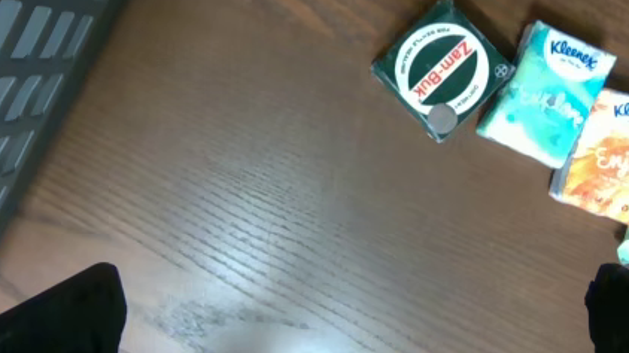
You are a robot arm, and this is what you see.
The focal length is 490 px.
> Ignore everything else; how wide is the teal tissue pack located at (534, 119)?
roughly 49 millimetres
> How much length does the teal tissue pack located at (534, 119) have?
roughly 73 millimetres
